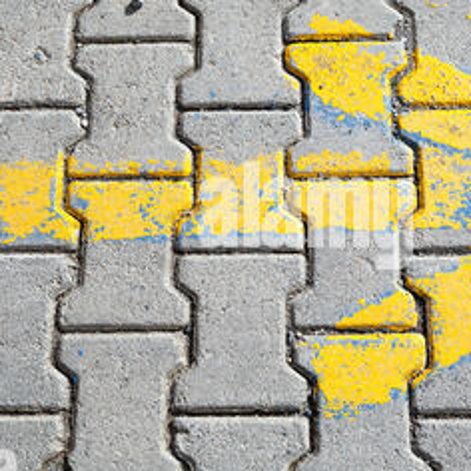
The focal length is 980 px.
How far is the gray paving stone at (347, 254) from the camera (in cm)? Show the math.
Edges: (358, 179), (358, 330)
Physical size ≈ 35.3 cm
Size in pixels = 330 - 179 = 151 px
Distance = focal length * physical size / size in pixels = 980 * 35.3 / 151 = 229.1 cm
